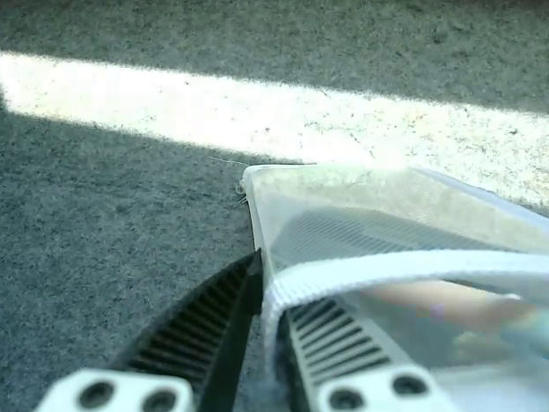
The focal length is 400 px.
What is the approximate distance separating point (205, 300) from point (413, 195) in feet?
0.67

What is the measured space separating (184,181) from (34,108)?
0.422 feet

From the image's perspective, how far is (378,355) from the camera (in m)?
0.09

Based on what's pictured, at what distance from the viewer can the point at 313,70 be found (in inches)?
12.41

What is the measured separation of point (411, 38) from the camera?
323mm

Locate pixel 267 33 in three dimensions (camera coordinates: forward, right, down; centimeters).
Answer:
(32.3, -0.5, -13.9)

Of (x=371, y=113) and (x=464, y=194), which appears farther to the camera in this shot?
(x=371, y=113)

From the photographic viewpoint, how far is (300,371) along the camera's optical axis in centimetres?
8.3

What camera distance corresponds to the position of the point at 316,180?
27.8cm

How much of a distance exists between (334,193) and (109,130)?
174 mm

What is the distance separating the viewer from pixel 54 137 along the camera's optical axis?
298mm

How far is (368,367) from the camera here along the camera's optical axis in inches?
3.23

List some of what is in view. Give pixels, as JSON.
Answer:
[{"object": "see-through mesh pouch", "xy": [380, 223]}]

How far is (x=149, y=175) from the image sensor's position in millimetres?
293

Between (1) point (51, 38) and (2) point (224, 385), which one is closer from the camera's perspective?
(2) point (224, 385)

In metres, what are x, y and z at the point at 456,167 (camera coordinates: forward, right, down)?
(0.297, 0.136, -0.029)

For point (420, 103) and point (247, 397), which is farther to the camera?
point (420, 103)

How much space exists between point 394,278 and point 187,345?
0.05 metres
